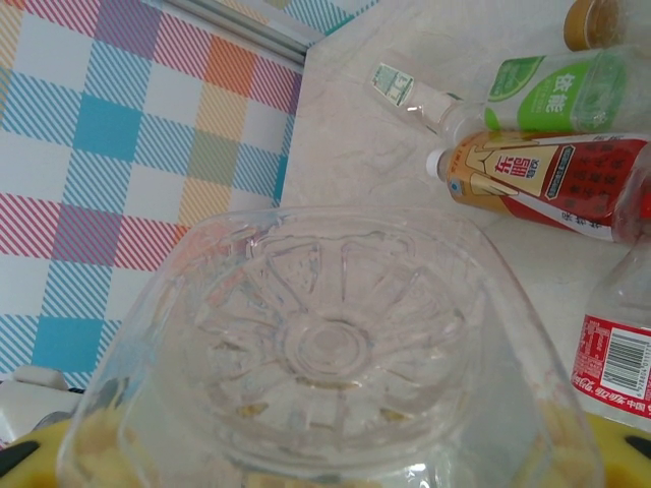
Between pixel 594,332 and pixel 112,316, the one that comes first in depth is pixel 594,332.
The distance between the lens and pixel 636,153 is 8.9 inches.
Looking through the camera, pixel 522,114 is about 11.7 inches away.
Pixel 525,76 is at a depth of 11.8 inches.
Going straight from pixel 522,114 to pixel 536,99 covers 0.5 inches.
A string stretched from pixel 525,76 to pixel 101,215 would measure 23.9 inches.
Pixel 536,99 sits 11.3 inches from the camera.
